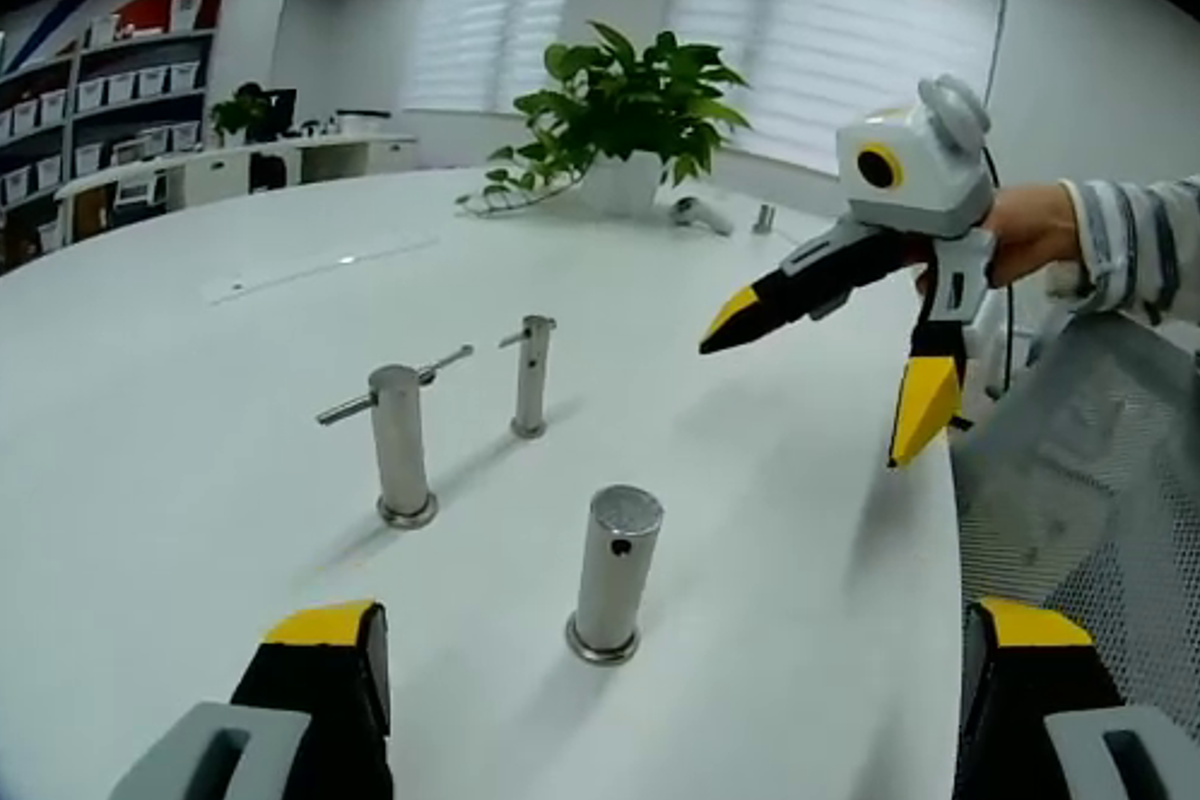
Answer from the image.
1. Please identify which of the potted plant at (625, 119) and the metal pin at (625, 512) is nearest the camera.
metal pin
